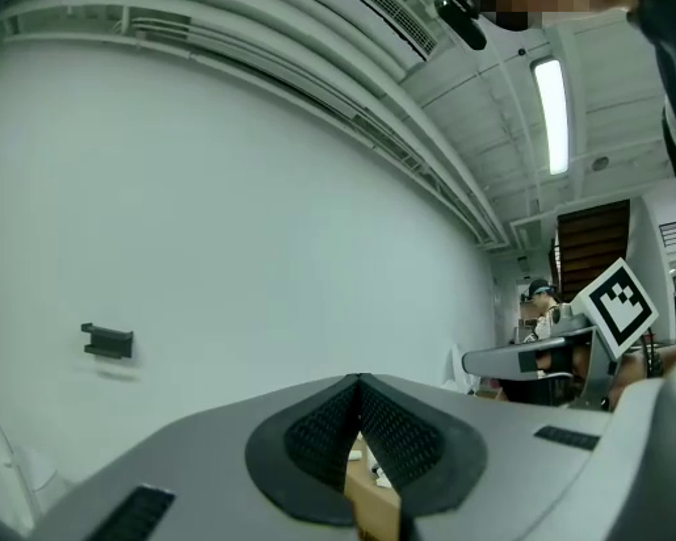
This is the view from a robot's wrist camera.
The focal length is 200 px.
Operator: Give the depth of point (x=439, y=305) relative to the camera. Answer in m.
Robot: 1.72
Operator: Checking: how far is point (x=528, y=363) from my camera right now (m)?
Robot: 0.12
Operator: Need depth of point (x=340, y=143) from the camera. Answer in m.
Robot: 1.32
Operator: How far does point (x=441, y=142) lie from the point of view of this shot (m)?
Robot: 1.25
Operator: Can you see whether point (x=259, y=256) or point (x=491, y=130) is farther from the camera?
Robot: point (x=491, y=130)
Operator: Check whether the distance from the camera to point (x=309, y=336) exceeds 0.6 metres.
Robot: Yep
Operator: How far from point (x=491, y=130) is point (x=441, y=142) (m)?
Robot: 0.72
